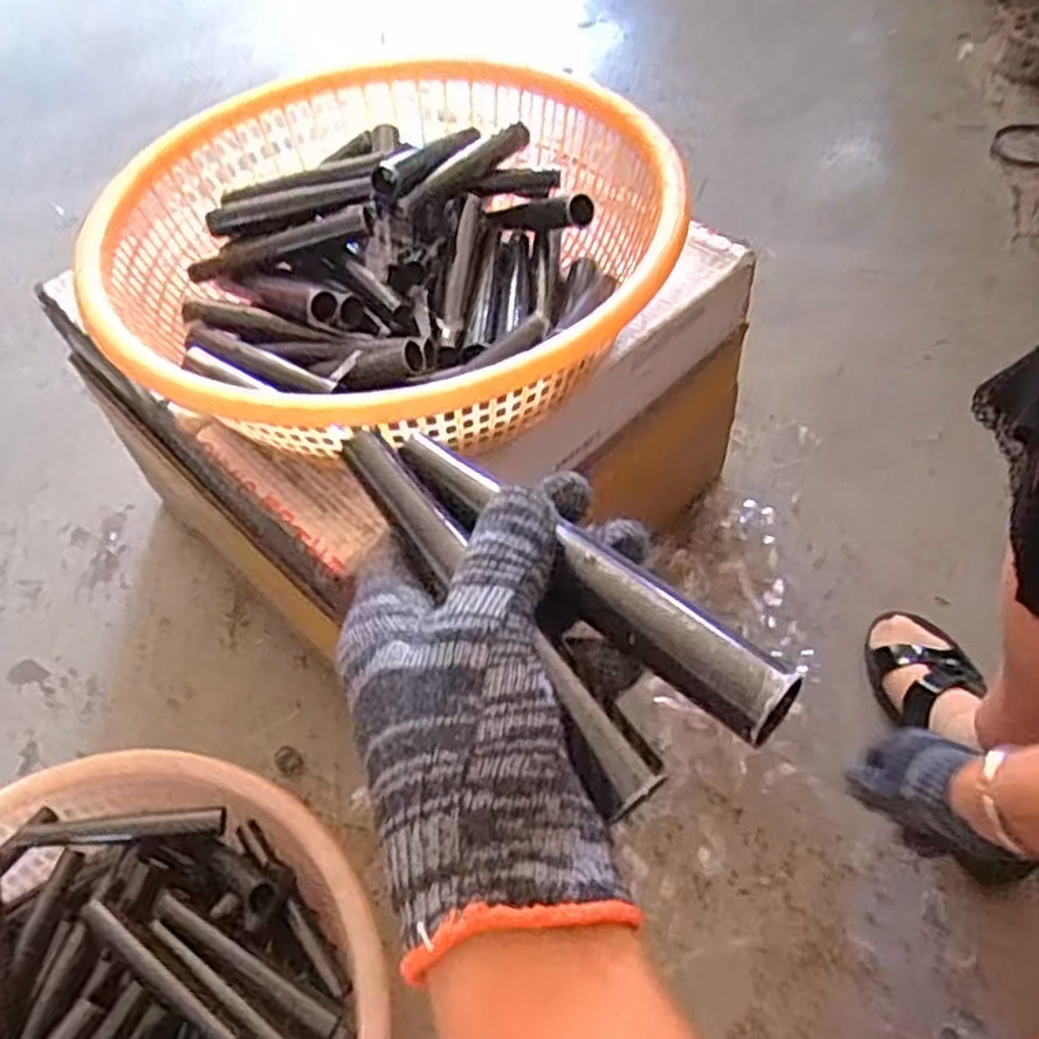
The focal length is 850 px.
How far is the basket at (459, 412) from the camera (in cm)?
62.5
